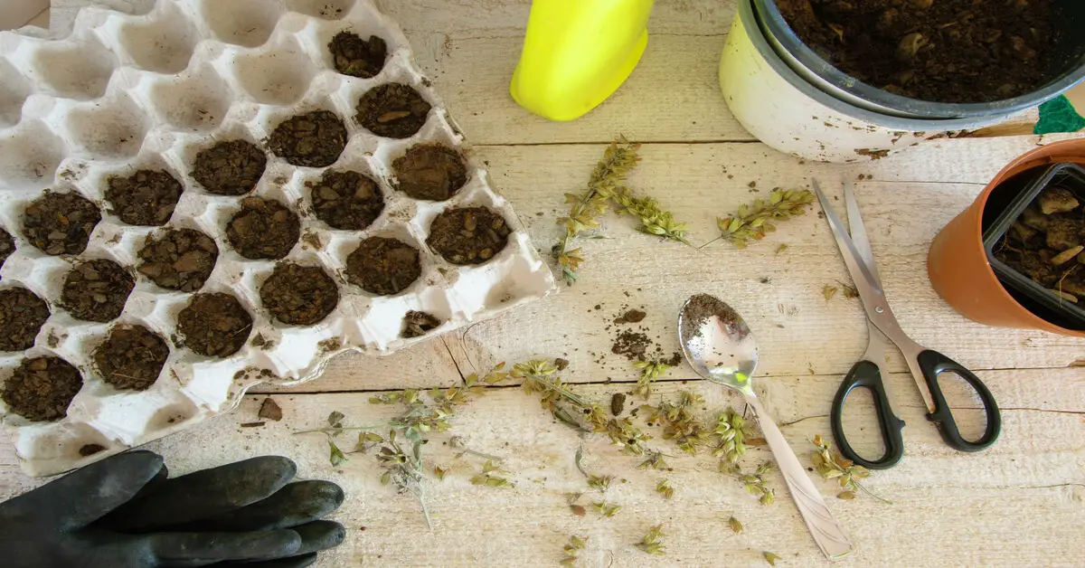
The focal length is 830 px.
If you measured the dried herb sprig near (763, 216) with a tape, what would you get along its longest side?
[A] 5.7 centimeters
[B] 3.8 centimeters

[A] 5.7 centimeters

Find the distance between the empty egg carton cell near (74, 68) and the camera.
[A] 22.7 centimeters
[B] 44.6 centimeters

[B] 44.6 centimeters

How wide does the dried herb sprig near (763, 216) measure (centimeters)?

2.0 centimeters.

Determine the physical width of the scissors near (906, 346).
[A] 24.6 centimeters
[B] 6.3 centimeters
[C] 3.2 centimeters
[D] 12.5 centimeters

[B] 6.3 centimeters

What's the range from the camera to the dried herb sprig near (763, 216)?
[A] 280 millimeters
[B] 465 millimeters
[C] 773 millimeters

[B] 465 millimeters

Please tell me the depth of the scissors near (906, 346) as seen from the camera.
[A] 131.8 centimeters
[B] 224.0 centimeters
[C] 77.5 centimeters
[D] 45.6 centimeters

[D] 45.6 centimeters

